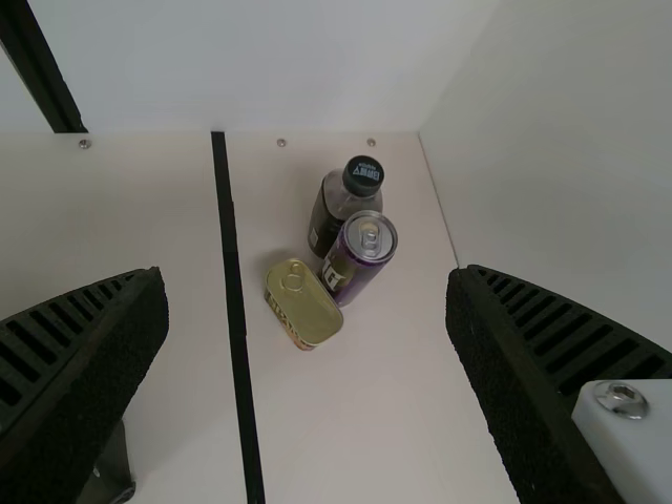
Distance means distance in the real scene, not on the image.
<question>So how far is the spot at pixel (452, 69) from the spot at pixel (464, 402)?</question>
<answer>Approx. 43.8 centimetres.</answer>
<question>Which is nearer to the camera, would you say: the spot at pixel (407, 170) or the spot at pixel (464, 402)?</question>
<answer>The spot at pixel (464, 402).</answer>
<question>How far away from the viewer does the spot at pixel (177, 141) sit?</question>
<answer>Approx. 56.2 centimetres.</answer>
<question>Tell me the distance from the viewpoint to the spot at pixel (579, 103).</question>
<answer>Approx. 38.7 centimetres.</answer>
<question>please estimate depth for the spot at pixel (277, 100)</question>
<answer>Approx. 55.2 centimetres.</answer>
